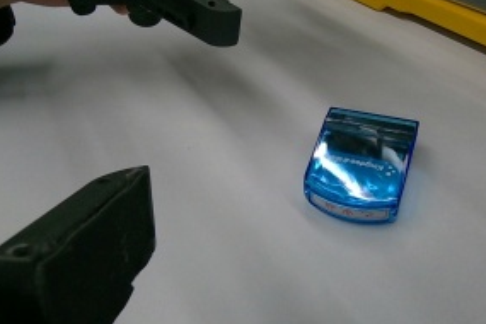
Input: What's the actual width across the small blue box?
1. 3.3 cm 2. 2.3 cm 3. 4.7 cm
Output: 3
